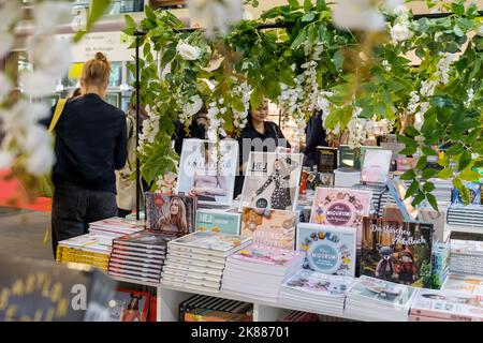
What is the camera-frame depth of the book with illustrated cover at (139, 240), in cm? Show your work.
Edge pixels: (113, 239), (175, 237)
Actual span across the line of sight ≈ 27.8 cm
Apparent span = √((175 − 113)² + (239 − 237)²) = 62 px
Focal length ≈ 520 px
Depth = focal length × actual span / apparent span = 520 × 27.8 / 62 = 233.2 cm
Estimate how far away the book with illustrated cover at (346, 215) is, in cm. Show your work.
Edge pixels: (312, 203), (368, 215)
Actual span across the line of sight ≈ 26.0 cm
Apparent span = √((368 − 312)² + (215 − 203)²) = 57 px
Depth = focal length × actual span / apparent span = 520 × 26.0 / 57 = 237.2 cm
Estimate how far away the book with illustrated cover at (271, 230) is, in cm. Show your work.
Edge pixels: (241, 227), (296, 227)
Actual span across the line of sight ≈ 25.0 cm
Apparent span = 296 − 241 = 55 px
Depth = focal length × actual span / apparent span = 520 × 25.0 / 55 = 236.4 cm
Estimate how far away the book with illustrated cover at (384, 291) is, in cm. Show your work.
Edge pixels: (348, 291), (412, 294)
Actual span across the line of sight ≈ 24.4 cm
Apparent span = √((412 − 348)² + (294 − 291)²) = 64 px
Depth = focal length × actual span / apparent span = 520 × 24.4 / 64 = 198.2 cm
